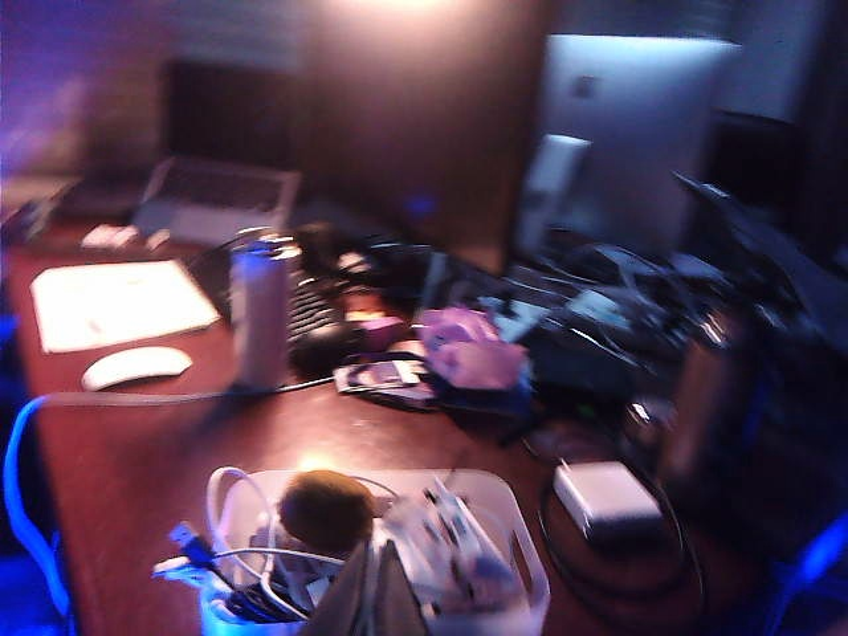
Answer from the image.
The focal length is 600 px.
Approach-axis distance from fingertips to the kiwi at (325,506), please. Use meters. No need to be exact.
roughly 0.23 meters
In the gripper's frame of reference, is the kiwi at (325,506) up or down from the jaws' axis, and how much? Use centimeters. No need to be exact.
26 centimeters down
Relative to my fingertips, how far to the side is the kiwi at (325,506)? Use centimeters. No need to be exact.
7 centimeters left
